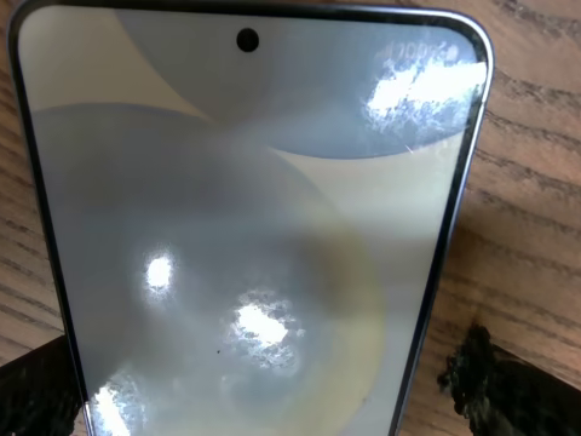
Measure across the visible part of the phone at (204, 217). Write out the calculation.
True size ≈ 7.9 cm
Edges: (42, 217), (454, 217)
Size in pixels = 454 − 42 = 412 px
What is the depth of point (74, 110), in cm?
6.6
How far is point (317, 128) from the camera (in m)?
0.07
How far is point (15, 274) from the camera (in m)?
0.09
